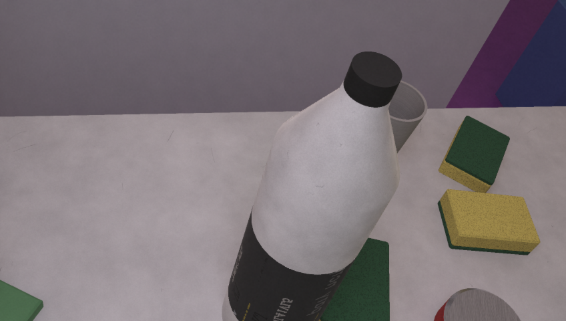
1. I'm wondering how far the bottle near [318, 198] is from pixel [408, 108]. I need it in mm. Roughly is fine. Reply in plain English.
They're about 335 mm apart.
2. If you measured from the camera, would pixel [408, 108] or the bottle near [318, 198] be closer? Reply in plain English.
Looks like the bottle near [318, 198].
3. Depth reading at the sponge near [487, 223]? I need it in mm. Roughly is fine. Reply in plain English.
Estimated at 667 mm.
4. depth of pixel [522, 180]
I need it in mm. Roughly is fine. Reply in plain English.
I'd say 767 mm.
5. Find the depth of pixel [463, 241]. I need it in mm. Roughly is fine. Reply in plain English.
Roughly 657 mm.
